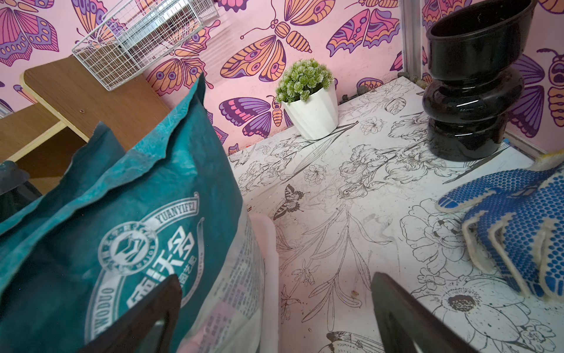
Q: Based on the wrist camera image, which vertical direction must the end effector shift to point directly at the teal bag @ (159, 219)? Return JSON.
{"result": "up"}

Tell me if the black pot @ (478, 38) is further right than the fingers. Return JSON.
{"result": true}

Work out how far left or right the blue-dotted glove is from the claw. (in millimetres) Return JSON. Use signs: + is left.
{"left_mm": -261}

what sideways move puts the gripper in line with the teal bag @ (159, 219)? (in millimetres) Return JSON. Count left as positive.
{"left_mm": 69}

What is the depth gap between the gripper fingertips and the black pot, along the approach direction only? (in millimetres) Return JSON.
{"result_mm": 193}

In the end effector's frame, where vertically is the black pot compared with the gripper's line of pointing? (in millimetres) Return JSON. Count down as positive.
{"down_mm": -114}

